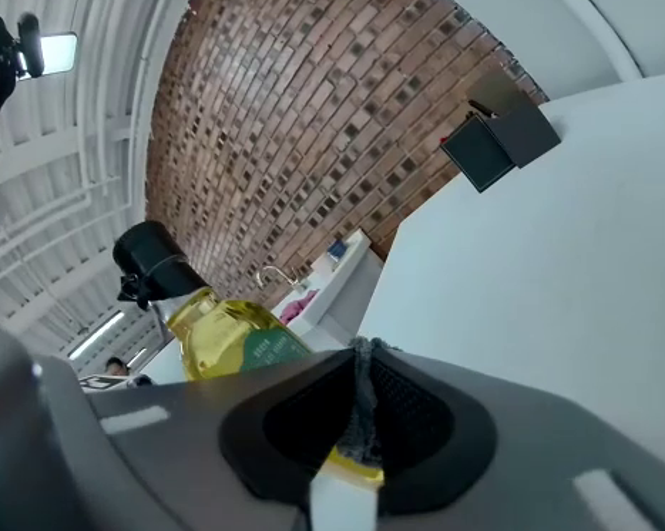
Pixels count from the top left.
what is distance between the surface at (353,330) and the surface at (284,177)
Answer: approximately 27.7 in
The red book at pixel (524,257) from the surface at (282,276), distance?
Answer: no red book in this image
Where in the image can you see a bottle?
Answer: (237,338)
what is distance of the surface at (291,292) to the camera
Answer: approximately 52.1 in
